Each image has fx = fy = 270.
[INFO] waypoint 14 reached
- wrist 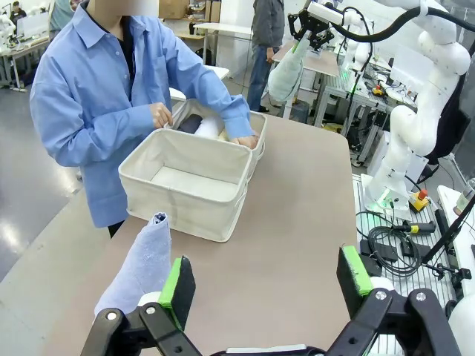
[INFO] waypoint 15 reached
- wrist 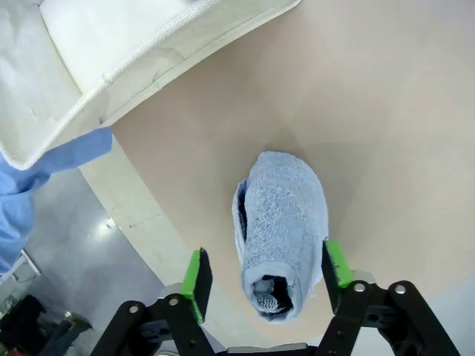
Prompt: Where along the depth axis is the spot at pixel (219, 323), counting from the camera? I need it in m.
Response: 1.839 metres

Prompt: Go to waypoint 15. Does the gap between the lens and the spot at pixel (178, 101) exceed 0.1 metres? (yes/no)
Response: yes

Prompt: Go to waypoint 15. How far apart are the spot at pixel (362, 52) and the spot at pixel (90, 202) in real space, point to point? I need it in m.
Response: 1.723 metres

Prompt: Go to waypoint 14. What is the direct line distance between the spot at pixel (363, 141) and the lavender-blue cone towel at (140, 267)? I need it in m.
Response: 2.769 metres

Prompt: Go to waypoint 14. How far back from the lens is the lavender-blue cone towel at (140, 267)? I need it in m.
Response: 0.411 metres

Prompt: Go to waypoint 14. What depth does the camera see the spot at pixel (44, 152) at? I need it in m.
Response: 2.209 metres

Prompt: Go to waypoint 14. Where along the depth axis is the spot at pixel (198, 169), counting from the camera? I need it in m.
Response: 0.782 metres

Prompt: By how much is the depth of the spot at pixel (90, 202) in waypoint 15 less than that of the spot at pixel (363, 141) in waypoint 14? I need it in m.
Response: 1.099 metres

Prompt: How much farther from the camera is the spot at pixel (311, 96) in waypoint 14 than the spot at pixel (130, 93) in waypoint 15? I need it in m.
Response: 3.255 metres

